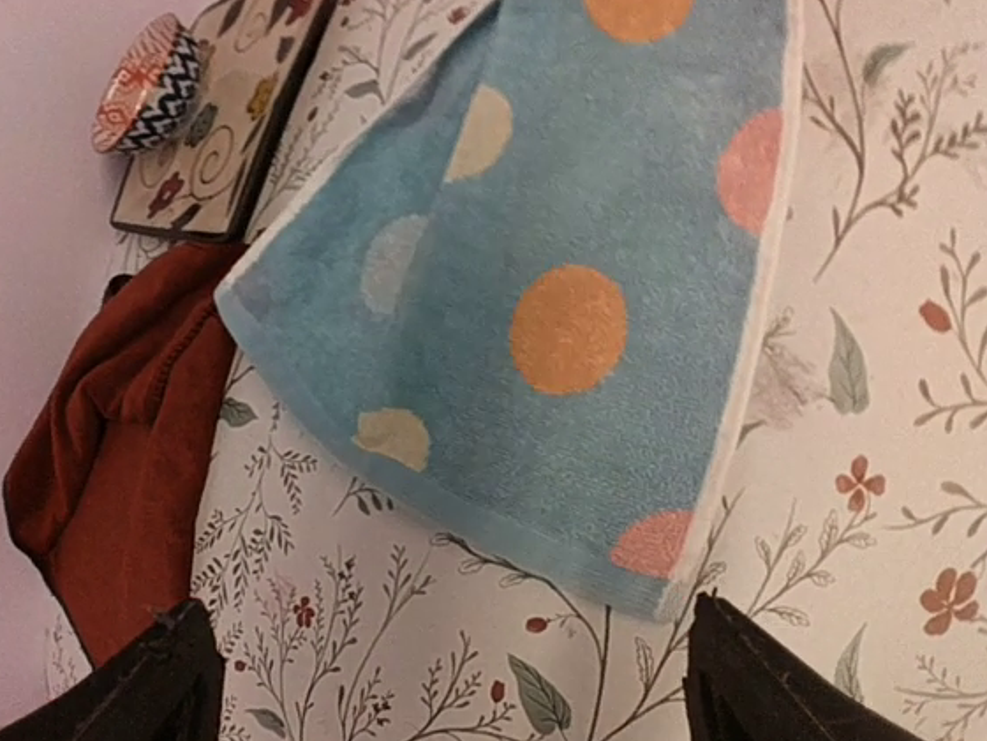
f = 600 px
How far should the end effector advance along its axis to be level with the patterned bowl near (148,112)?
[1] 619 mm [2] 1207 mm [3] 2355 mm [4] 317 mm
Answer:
[4] 317 mm
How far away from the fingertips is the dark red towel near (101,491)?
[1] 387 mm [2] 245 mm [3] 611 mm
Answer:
[1] 387 mm
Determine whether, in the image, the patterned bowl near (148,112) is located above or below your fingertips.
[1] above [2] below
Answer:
[1] above
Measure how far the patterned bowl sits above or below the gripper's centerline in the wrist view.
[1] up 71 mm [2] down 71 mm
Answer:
[1] up 71 mm
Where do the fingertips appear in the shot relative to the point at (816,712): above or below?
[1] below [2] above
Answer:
[2] above
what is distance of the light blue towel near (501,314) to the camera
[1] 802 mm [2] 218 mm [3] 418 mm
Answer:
[2] 218 mm
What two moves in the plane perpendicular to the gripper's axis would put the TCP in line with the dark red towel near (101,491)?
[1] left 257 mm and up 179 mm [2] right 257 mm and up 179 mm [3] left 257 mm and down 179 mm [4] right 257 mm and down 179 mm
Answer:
[3] left 257 mm and down 179 mm
